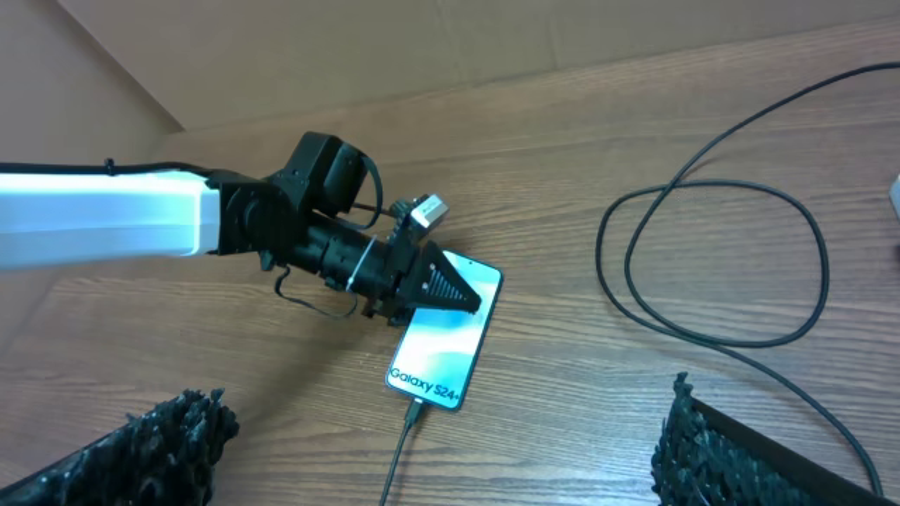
Q1. What is the projected distance from the fingertips to the phone located at (429, 371) along the approach direction?
Options: 10.4 centimetres | 17.6 centimetres | 29.6 centimetres
A1. 29.6 centimetres

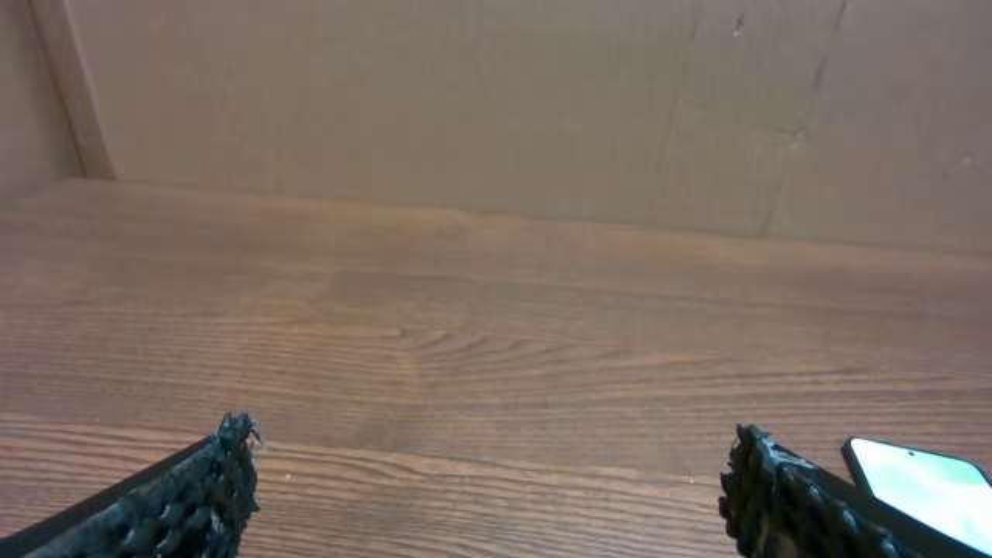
Q2. What is the projected distance from the fingertips to the phone located at (932, 485) along the approach direction?
Options: 14.1 centimetres | 6.7 centimetres
A2. 14.1 centimetres

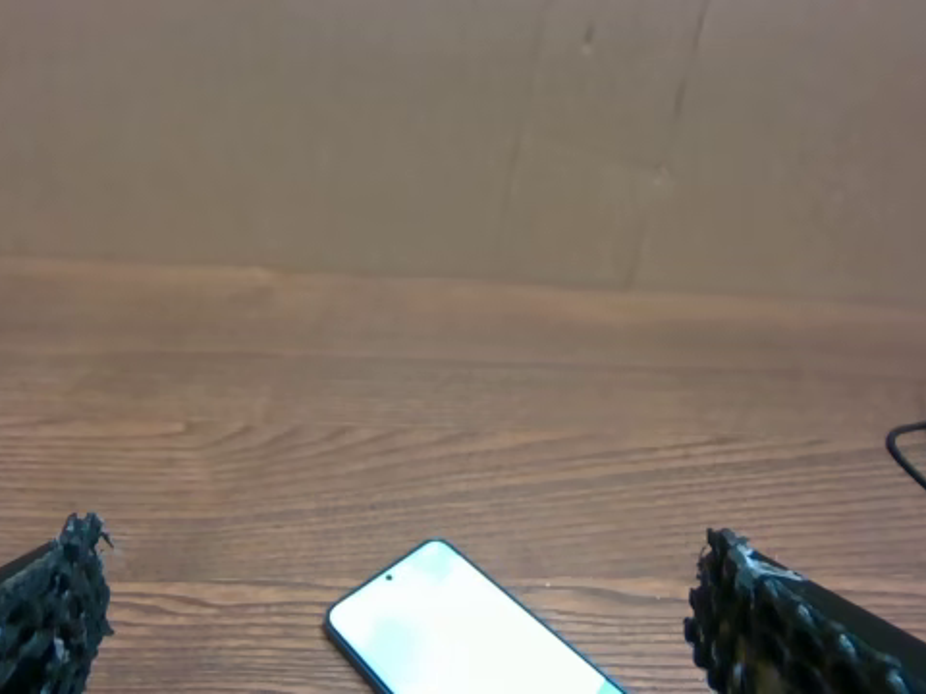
Q3. What is the projected distance from the fingertips to the phone located at (431, 627) along the approach direction?
Options: 12.1 centimetres | 24.9 centimetres | 51.2 centimetres
A3. 12.1 centimetres

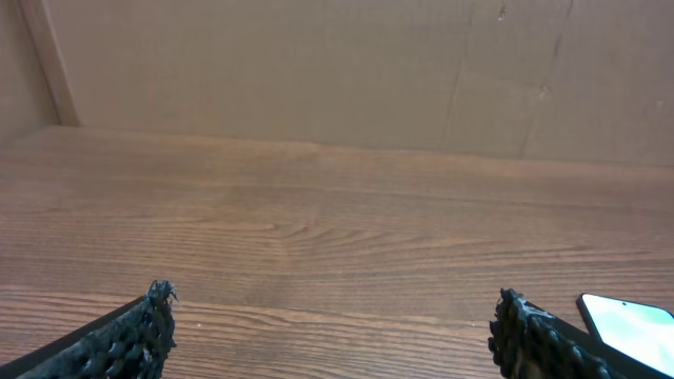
Q4. What is the projected distance from the fingertips to the phone located at (633, 325) along the approach direction?
Options: 28.5 centimetres | 14.1 centimetres
A4. 14.1 centimetres

